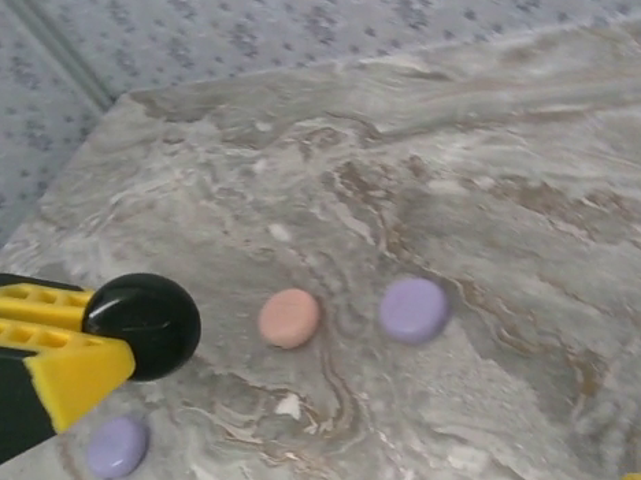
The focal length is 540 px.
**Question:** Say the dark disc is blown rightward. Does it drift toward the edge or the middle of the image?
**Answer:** the middle

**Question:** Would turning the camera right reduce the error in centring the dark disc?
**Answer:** no

